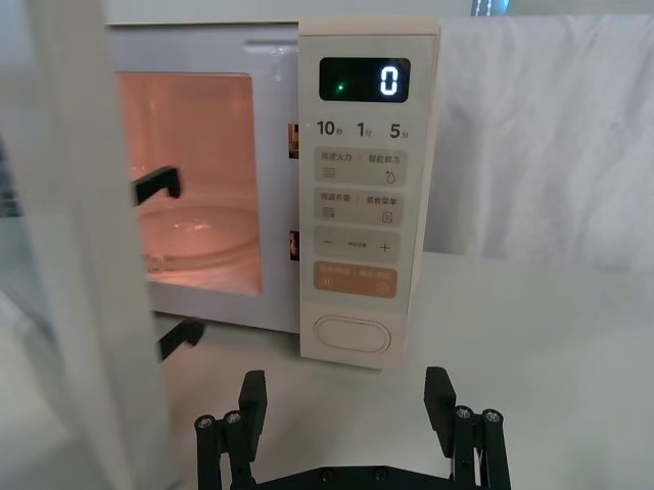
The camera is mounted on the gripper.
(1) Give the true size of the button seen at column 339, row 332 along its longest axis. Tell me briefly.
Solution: 2.3 inches.
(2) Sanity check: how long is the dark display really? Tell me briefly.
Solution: Roughly 2.0 inches.
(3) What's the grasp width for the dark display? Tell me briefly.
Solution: The dark display: about 0.9 inches.
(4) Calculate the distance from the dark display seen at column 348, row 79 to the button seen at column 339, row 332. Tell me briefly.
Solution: Estimated: 6.9 inches.
